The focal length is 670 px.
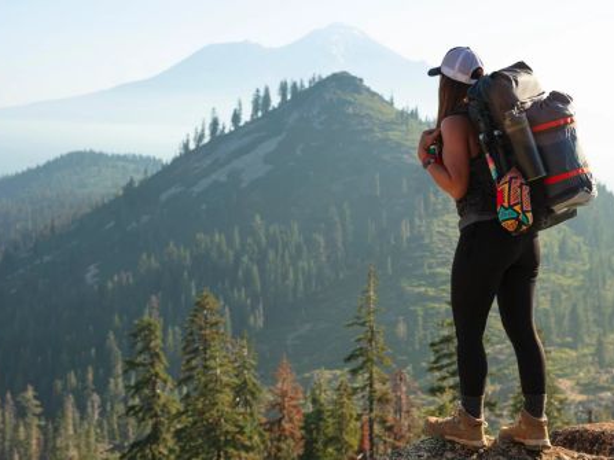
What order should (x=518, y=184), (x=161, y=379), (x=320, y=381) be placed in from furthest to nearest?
(x=320, y=381) → (x=161, y=379) → (x=518, y=184)

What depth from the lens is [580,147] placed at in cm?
623

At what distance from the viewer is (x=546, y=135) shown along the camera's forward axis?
6.00m

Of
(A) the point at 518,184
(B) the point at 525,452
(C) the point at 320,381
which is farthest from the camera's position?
(C) the point at 320,381

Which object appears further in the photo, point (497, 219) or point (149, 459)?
point (149, 459)

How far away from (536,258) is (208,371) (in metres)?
27.3

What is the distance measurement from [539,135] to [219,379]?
28.1 m

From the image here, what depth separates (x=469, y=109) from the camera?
6155mm

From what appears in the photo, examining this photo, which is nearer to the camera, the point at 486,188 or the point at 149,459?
the point at 486,188

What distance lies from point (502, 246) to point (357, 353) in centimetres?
3147

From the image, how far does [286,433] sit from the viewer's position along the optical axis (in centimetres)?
4312

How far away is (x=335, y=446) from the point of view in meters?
41.8

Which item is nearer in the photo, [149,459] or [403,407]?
[149,459]

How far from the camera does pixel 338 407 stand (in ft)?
139

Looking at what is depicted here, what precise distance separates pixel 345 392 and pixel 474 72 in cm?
3773

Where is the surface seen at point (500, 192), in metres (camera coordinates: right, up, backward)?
(1.75, 0.34, -5.99)

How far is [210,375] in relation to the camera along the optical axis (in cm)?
3216

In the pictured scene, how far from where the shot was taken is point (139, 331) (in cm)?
3301

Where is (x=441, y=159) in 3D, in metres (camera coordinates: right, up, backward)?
(1.33, 0.69, -6.55)

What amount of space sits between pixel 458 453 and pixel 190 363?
28.3 metres

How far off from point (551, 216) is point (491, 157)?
826 mm

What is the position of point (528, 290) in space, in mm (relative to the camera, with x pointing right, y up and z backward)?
(2257, -617, -6743)

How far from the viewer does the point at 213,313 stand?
3346 centimetres
